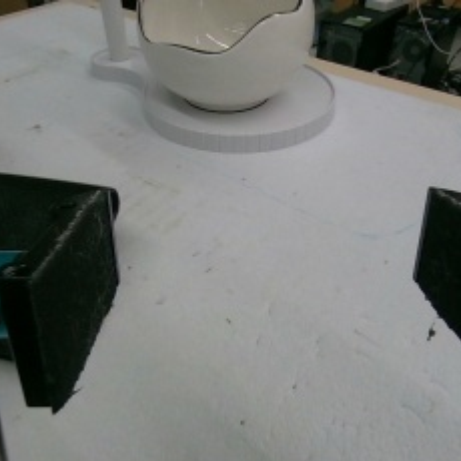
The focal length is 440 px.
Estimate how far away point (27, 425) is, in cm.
18.0
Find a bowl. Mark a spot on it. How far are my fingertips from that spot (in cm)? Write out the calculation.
Where the fingertips would meet: pixel (266, 265), depth ~ 11.2 cm
Bowl: pixel (225, 57), depth ~ 29.0 cm
Forward = object depth - fingertip depth = 29.0 - 11.2 = 17.8 cm
Right of the fingertips ~ -1.3 cm
Down from the fingertips ~ -12.9 cm
Total distance = sqrt(forward**2 + right**2 + down**2) = sqrt(17.8**2 + (-1.3)**2 + (-12.9)**2) = 22.0 cm
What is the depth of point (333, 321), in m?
0.216
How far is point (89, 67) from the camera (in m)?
0.457
